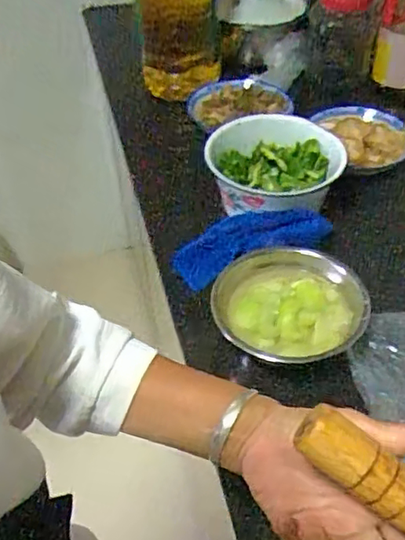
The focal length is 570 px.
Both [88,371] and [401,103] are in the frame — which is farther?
[401,103]

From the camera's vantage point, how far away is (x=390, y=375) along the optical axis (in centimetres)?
62.4

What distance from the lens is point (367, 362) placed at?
2.083 feet

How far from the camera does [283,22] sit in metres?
1.152

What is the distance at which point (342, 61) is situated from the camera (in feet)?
3.710

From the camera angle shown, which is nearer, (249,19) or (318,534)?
(318,534)

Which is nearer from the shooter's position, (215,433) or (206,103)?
(215,433)

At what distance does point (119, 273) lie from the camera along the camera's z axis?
0.816 meters

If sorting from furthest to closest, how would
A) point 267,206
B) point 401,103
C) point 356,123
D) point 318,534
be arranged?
point 401,103 → point 356,123 → point 267,206 → point 318,534

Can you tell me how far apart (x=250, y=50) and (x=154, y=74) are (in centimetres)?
19.4

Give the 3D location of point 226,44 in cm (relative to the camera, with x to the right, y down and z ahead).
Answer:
(4.9, -44.3, 115.1)

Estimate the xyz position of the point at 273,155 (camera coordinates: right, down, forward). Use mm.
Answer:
(100, -158, 804)

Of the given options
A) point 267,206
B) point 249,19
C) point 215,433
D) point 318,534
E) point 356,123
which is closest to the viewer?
point 318,534

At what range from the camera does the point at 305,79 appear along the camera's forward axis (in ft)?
3.876

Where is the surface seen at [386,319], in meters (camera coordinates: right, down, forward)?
(0.219, 0.059, 0.666)

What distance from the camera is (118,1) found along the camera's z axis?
3.604 feet

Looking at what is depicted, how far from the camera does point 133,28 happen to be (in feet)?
3.536

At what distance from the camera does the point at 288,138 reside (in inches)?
33.10

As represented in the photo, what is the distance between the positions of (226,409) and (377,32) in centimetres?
89.3

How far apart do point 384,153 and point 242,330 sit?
42.9 cm

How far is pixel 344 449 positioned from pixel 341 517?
0.076 metres

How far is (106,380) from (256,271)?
32.3 cm

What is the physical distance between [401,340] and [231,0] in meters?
0.858
